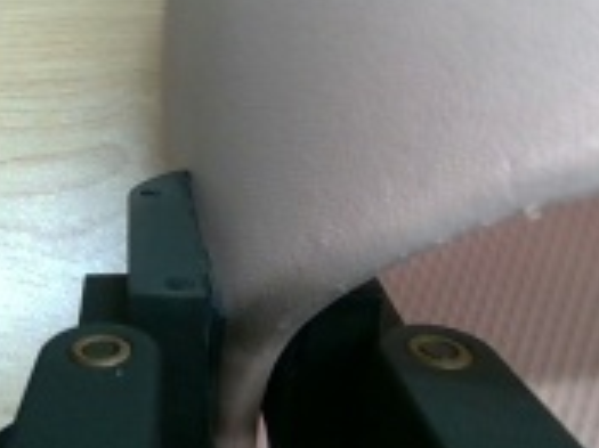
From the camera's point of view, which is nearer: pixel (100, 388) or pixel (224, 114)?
Pixel (100, 388)
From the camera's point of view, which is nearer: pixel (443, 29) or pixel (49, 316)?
Pixel (443, 29)
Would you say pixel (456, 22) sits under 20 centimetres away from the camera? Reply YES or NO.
YES
